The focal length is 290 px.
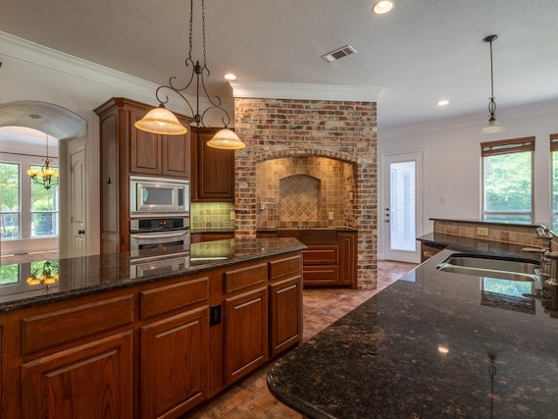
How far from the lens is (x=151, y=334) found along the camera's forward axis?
145cm

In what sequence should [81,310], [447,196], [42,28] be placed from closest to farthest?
[81,310]
[42,28]
[447,196]

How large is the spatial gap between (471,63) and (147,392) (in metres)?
4.38

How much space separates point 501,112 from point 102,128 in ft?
20.7

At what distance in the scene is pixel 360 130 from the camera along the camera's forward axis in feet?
14.0

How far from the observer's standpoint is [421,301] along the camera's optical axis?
114 centimetres

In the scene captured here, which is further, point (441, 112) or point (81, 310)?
point (441, 112)

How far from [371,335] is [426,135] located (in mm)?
6028

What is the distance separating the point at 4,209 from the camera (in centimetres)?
700

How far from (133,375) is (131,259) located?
27.3 inches

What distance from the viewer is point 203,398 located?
1.69 metres

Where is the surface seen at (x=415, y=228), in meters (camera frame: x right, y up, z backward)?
(2.89, -0.40, -6.06)

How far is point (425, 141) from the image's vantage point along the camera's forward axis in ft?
19.4

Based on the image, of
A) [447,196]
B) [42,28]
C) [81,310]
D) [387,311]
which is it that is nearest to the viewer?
[387,311]

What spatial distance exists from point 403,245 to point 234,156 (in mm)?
4234

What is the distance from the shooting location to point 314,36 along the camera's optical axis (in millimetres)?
2904

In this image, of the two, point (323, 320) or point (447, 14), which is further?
point (323, 320)

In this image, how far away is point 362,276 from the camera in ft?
14.0

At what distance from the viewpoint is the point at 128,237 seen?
131 inches

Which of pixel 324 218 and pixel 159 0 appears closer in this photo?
pixel 159 0

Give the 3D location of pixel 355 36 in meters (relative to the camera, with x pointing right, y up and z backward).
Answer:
(0.77, 1.74, -2.89)

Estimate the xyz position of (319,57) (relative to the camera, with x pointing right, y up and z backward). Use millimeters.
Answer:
(466, 1745, -3307)

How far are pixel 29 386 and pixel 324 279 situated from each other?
3.56 m
